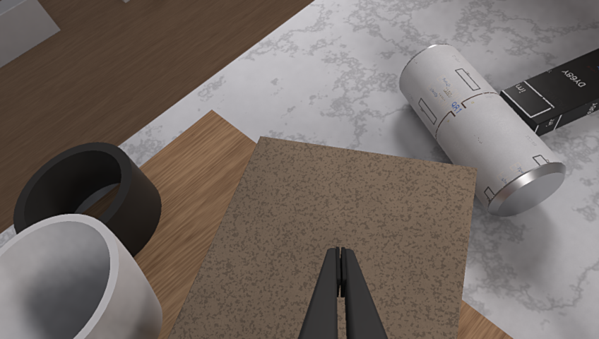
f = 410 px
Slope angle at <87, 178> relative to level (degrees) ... 90°
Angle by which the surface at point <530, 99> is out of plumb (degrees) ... 90°
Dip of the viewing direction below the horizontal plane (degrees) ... 54°
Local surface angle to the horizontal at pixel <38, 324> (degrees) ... 79°
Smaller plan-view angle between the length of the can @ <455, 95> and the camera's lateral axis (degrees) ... 71°
